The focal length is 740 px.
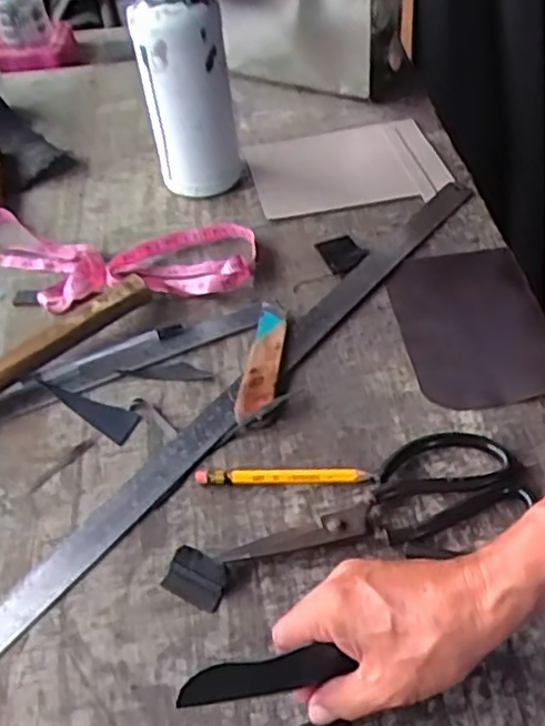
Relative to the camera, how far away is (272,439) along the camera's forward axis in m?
0.554

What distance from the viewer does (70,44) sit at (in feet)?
3.851

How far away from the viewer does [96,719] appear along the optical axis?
1.386 feet

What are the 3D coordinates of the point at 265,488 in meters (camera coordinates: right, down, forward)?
(-0.004, 0.090, 0.523)

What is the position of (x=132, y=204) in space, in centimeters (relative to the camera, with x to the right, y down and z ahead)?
(-15.2, -17.3, 81.6)

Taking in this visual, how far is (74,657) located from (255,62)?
825mm

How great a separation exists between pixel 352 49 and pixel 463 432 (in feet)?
1.889

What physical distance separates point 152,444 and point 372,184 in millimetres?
386

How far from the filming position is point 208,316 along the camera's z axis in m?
0.671

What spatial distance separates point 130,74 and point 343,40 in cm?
31.9

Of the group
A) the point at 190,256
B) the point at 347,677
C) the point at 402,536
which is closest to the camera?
the point at 347,677

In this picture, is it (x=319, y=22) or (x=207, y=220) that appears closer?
(x=207, y=220)

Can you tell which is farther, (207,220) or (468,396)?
(207,220)

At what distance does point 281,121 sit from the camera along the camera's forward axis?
92.4 centimetres

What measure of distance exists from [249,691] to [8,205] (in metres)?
0.614

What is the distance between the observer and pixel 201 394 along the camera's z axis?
0.599 m

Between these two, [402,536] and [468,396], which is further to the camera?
[468,396]

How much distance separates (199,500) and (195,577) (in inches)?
2.56

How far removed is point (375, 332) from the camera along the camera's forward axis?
62.8 cm

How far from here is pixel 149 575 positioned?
485 millimetres

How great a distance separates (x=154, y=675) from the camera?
17.14 inches

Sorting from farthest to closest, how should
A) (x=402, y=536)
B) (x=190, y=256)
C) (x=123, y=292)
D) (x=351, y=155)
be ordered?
1. (x=351, y=155)
2. (x=190, y=256)
3. (x=123, y=292)
4. (x=402, y=536)

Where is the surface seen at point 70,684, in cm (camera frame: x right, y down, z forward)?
(-11.8, 18.9, 43.9)
